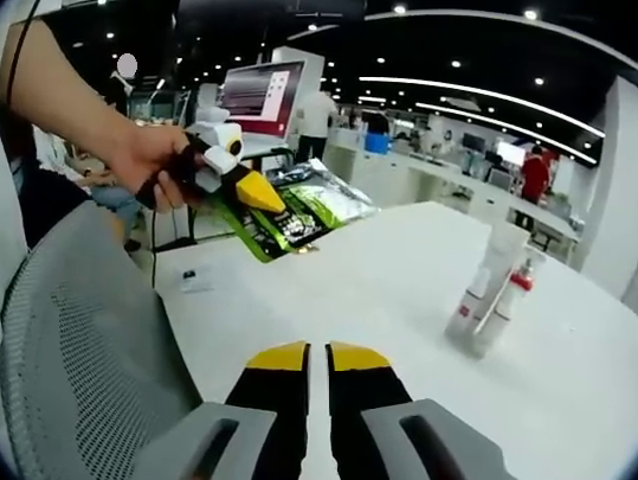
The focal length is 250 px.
does the camera sit more than 0.2 m from the surface at 431,395
(Y/N)
=> Y
Let me know the depth of the white table @ 386,298. Answer in m. Leave out the unit.
=> 0.41
Using depth, how far is the green-and-black packet @ 291,217 from the white table @ 386,298? Answer in m. Leave out the unit.
=> 0.26
Estimate depth: the surface at 459,96. Answer in m. Leave out the unit.
=> 4.47
The surface at 449,104 from the surface at 372,148, distance? Answer in m. Leave out the unit.
=> 3.76
How far is the surface at 372,148 from me, looking through this camera? Answer in m. Leave out the unit.
=> 3.10
Along the viewing direction, how far away is the surface at 262,441? Answer in m. Leave out the unit.
=> 0.05
between the green-and-black packet @ 291,217 and the surface at 457,181 which is further from camera
=> surface at 457,181
